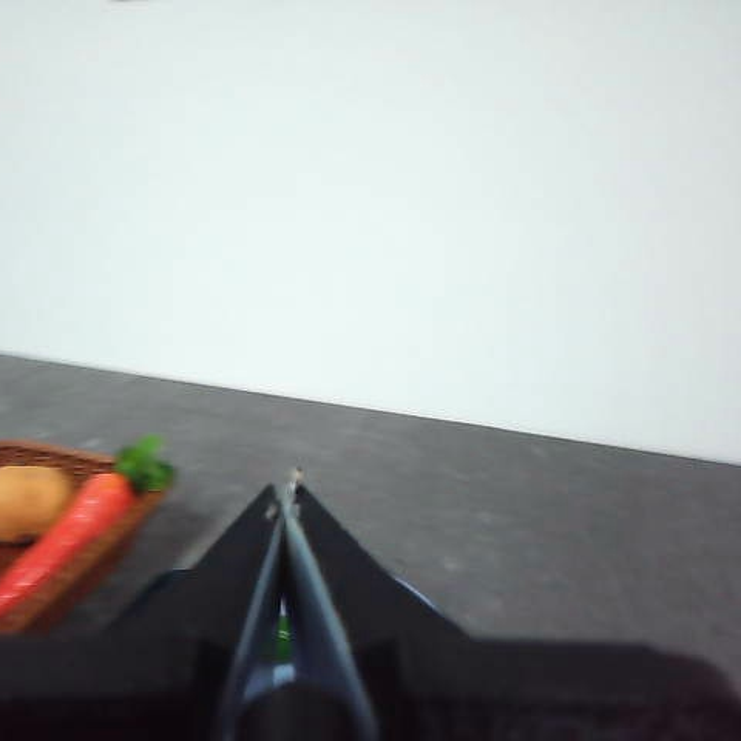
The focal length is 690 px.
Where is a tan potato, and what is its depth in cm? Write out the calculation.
Pixel: (10, 505)
Opposite edges: (12, 466), (12, 542)
Apparent size = 542 - 466 = 76 px
Actual size ~ 5.9 cm
Depth = focal length * actual size / apparent size = 690 * 5.9 / 76 = 53.6 cm
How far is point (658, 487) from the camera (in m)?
0.670
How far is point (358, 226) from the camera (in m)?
0.775
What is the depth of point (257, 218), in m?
0.817
